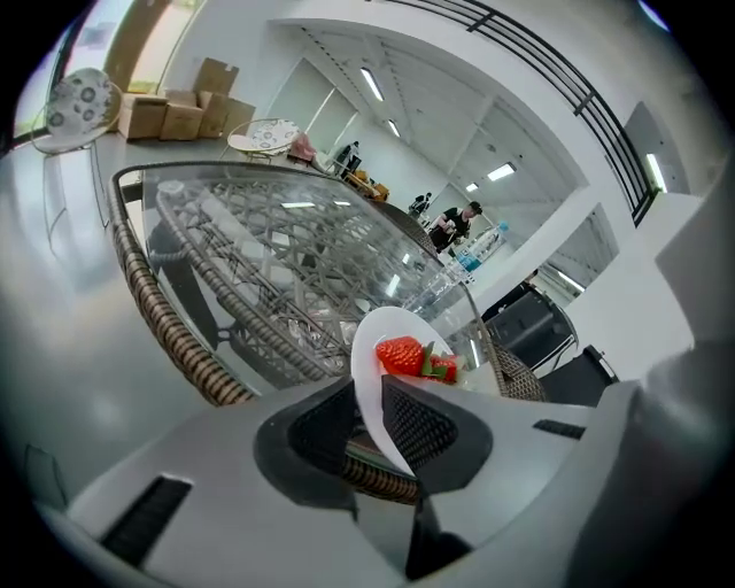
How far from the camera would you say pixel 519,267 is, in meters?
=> approximately 1.463 m
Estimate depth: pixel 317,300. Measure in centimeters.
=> approximately 16.0 cm
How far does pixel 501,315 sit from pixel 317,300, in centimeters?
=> approximately 178.4 cm
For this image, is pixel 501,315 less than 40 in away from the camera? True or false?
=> false
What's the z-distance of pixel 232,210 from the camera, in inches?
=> approximately 6.4 in
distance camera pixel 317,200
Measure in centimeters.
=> approximately 32.2 cm
